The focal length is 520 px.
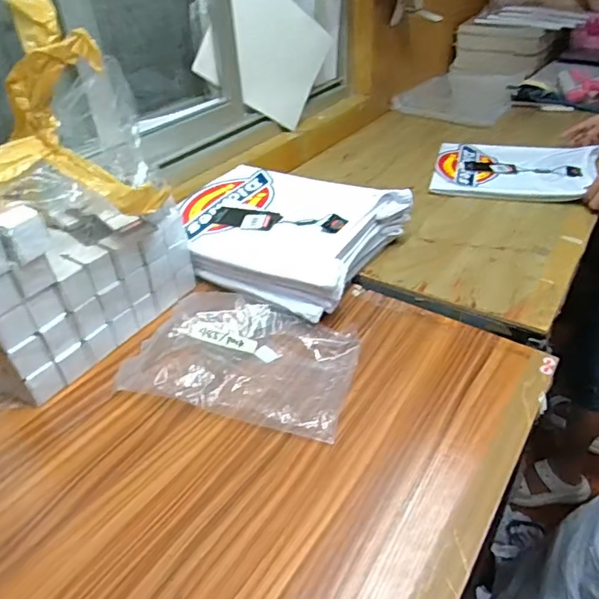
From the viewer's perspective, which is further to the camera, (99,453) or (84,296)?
(84,296)

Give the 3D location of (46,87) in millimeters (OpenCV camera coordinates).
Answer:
(-258, -219, 560)

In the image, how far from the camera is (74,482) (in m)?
0.562

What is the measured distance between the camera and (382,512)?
49.6cm

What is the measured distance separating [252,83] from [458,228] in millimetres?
517

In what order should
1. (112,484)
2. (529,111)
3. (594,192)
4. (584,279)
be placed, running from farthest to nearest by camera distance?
(529,111)
(584,279)
(594,192)
(112,484)

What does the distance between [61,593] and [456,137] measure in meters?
1.200

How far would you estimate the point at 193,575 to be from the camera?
0.469m

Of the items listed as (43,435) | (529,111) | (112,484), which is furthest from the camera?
(529,111)

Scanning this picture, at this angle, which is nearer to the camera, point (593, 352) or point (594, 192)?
point (594, 192)

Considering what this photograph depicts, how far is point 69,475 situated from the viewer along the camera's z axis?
56.9cm

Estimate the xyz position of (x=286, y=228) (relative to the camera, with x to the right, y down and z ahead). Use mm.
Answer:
(-16, -110, 795)

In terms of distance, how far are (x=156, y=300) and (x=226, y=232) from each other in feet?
0.493

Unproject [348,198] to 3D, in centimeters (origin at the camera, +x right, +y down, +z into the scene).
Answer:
(8.3, -16.4, 83.7)

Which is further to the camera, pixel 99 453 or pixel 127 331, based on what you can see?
pixel 127 331

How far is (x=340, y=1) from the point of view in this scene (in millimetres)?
1197

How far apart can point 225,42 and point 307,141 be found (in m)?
0.288

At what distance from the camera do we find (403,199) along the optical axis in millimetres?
820

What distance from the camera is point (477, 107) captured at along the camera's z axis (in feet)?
5.600

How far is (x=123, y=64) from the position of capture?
0.894m

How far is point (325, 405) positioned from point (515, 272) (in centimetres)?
39.4

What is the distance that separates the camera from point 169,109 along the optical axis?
98.4 cm

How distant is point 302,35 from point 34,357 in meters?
0.836
